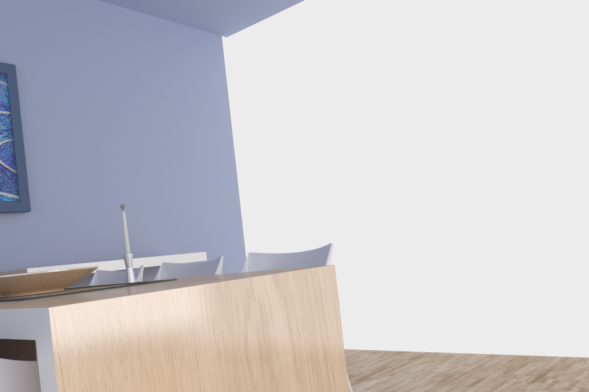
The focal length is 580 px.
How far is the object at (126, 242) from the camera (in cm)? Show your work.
Endpoints: (122, 203), (131, 282)
Physical size ≈ 34.2 cm
Apparent size = √((131 − 122)² + (282 − 203)²) = 80 px
Distance from the camera = focal length × physical size / apparent size = 580 × 34.2 / 80 = 247.9 cm
